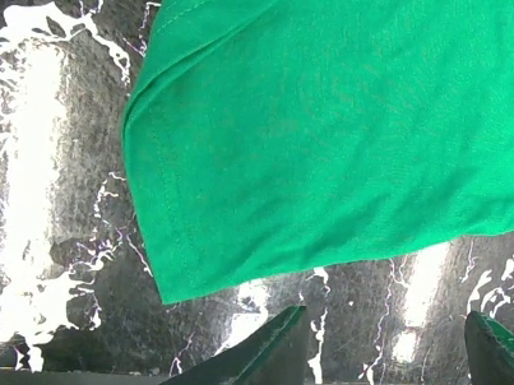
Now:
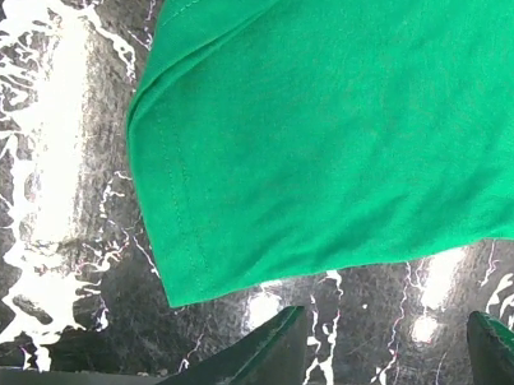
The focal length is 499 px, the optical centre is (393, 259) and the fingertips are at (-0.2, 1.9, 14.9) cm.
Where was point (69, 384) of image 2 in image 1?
[61, 384]
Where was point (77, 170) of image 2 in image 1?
[73, 171]
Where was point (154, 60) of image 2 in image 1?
[149, 64]
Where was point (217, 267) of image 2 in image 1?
[208, 264]
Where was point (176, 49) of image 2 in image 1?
[170, 54]
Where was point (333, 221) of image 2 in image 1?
[319, 219]
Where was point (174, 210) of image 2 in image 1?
[166, 209]
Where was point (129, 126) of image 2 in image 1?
[124, 127]
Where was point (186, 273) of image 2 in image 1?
[178, 270]
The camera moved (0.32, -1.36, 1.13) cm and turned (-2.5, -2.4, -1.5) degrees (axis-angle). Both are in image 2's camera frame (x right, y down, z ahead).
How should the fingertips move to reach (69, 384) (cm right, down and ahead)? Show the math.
In image 1: (61, 384)
Lens distortion: small
With the camera's turn undone = (61, 384) rotated by (2.5, 2.4, 1.5) degrees = (91, 350)
Parallax in y = 350 - 384 = -34 px
Pixels from centre = 350 - 259 = 91 px
Depth = (focal length * move down - pixels from centre * move ahead) / parallax = (499 * (-1.36) - 91 * 1.13) / (-34) = (-678.64 - 102.83) / (-34) = -781.47 / (-34) = 23.0 cm
Right of the camera: about -15.1 cm
Down from the camera: about 5.8 cm
From the fingertips = (right, down, depth) - fingertips = (-15.1, 5.8, 23.0) - (-0.2, 1.9, 14.9) = (-14.9, 3.9, 8.1) cm
Is that point where the fingertips would close? no
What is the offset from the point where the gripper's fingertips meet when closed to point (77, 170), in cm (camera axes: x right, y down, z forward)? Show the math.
In image 1: (73, 171)
Lens distortion: small
With the camera's turn undone = (73, 171) rotated by (2.5, 2.4, 1.5) degrees = (102, 143)
Parallax in y = 143 - 170 = -27 px
Pixels from centre = 143 - 259 = -116 px
Depth = (focal length * move down - pixels from centre * move ahead) / parallax = (499 * (-1.36) - (-116) * 1.13) / (-27) = (-678.64 - (-131.08)) / (-27) = -547.56 / (-27) = 20.3 cm
Right of the camera: about -13.0 cm
Down from the camera: about -3.7 cm
From the fingertips = (right, down, depth) - fingertips = (-13.0, -3.7, 20.3) - (-0.2, 1.9, 14.9) = (-12.8, -5.6, 5.4) cm
Is that point where the fingertips would close? no
